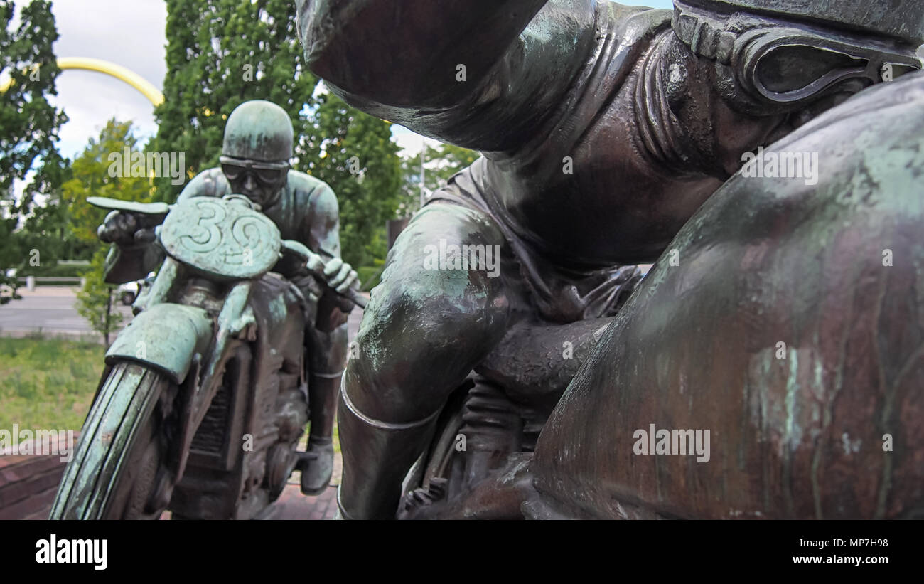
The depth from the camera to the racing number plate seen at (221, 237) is 275.0 cm.
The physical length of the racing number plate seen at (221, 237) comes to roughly 31.0 cm.
